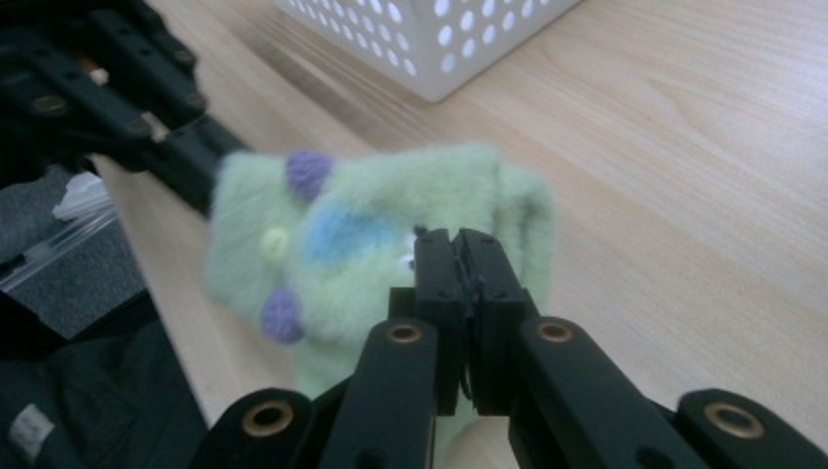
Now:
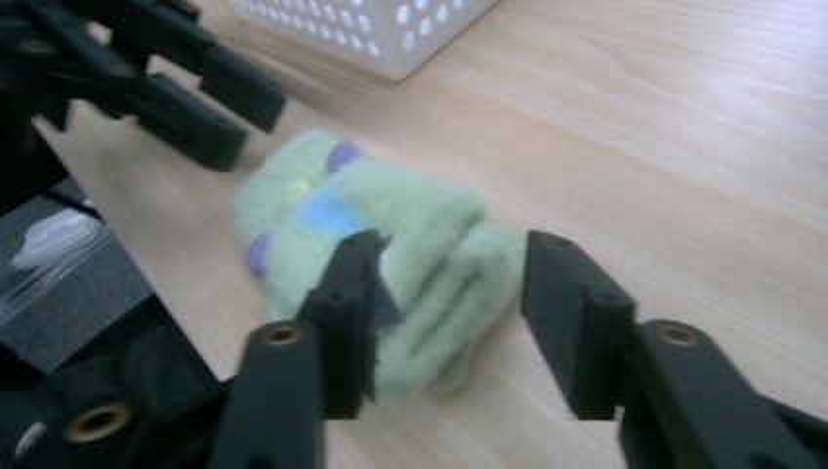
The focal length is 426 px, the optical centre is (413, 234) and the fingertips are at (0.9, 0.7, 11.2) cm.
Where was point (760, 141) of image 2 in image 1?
out of view
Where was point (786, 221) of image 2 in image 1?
out of view
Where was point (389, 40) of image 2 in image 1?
[427, 61]
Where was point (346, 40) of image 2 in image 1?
[383, 53]
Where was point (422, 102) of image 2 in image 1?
[455, 131]
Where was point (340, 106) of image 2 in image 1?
[368, 123]
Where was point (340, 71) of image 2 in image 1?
[374, 83]
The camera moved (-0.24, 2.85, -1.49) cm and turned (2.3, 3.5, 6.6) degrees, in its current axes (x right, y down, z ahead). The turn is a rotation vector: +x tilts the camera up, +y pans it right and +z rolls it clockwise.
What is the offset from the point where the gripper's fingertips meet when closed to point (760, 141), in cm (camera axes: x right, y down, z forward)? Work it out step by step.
Same point in image 1: out of view, so can't triangulate
Depth by eye: about 18.0 cm
Right of the camera: about 14.9 cm
Down from the camera: about -4.0 cm
Offset = (right, down, depth) - fingertips = (14.9, -4.0, 18.0) - (0.9, 0.7, 11.2) = (14.0, -4.7, 6.8) cm
Between the fingers? no
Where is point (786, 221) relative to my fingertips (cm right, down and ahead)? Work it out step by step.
Same point in image 1: out of view, so can't triangulate
Depth by eye: about 15.8 cm
Right of the camera: about 14.0 cm
Down from the camera: about -0.5 cm
Offset = (right, down, depth) - fingertips = (14.0, -0.5, 15.8) - (0.9, 0.7, 11.2) = (13.1, -1.2, 4.6) cm
Between the fingers? no
